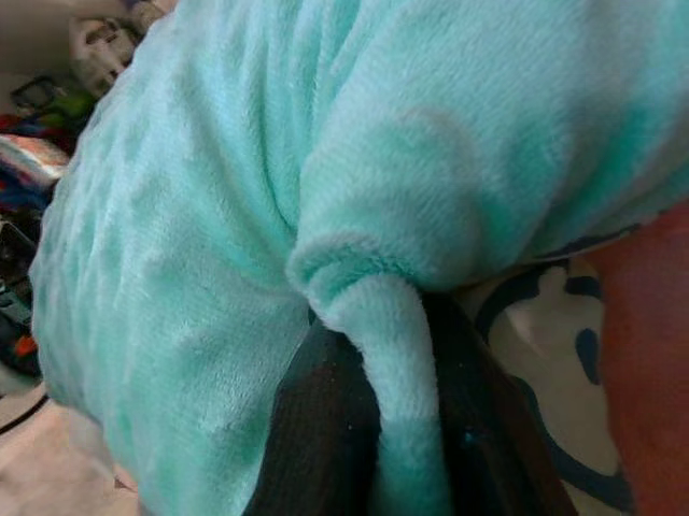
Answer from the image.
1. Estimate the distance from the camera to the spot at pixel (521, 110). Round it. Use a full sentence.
By my estimate, the spot at pixel (521, 110) is 0.06 metres from the camera.
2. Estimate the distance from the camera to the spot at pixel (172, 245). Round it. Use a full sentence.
By my estimate, the spot at pixel (172, 245) is 0.10 metres from the camera.
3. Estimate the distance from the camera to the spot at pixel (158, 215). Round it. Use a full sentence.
By my estimate, the spot at pixel (158, 215) is 0.11 metres from the camera.
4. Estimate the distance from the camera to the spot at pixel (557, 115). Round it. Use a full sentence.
By my estimate, the spot at pixel (557, 115) is 0.06 metres from the camera.
